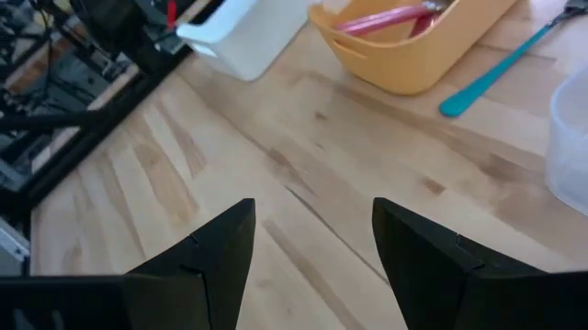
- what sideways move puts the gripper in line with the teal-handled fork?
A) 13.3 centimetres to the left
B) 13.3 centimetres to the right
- B) 13.3 centimetres to the right
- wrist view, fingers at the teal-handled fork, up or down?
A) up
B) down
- A) up
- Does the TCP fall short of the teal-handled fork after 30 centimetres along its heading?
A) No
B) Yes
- A) No
